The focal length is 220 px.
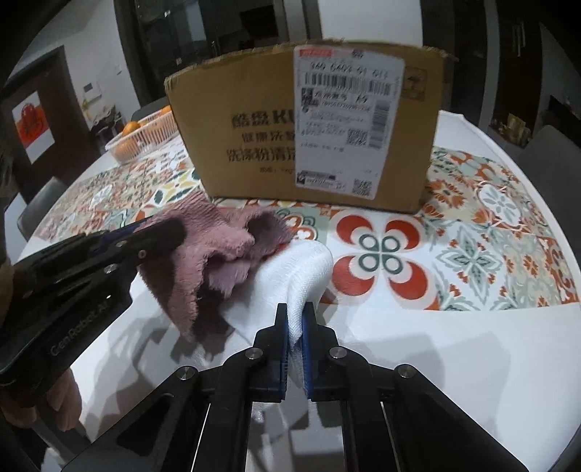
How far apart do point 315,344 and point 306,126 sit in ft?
0.486

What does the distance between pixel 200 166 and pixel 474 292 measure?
0.917 ft

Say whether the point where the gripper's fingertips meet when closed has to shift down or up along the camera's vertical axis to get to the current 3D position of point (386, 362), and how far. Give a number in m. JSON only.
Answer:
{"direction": "down", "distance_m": 0.033}

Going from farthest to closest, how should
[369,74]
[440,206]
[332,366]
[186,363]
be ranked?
[440,206]
[186,363]
[369,74]
[332,366]

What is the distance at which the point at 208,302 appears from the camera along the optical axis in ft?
0.495

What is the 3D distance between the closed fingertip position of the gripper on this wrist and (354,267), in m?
0.062

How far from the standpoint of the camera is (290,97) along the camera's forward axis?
0.443 ft

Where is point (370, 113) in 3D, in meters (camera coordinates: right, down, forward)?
(0.054, -0.096, 0.130)

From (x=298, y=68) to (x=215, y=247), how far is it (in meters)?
0.132

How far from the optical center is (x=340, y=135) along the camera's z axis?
15.0 cm

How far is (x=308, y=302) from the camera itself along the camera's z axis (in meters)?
0.112

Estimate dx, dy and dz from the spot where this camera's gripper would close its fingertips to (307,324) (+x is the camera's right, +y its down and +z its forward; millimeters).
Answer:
(5, -4, -35)

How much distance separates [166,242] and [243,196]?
5.34 inches

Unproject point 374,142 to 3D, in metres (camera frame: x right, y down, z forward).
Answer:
(0.061, -0.081, 0.147)

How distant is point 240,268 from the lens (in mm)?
133

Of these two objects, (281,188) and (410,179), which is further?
(281,188)

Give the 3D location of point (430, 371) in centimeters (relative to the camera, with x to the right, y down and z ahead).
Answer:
(8.7, 7.7, 10.7)

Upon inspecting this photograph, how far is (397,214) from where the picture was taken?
19.4cm

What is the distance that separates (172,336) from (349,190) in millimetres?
191

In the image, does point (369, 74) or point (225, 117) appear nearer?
point (369, 74)

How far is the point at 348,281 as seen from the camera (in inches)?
6.23

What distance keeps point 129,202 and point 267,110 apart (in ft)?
0.968

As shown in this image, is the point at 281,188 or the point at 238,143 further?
the point at 281,188

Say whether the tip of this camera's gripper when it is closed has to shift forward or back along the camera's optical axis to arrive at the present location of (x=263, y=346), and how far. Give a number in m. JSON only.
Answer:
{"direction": "back", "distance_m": 0.046}

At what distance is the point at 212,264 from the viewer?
12.9 cm

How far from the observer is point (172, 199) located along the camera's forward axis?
26.6 centimetres

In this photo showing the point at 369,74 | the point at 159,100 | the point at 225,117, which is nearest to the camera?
the point at 369,74
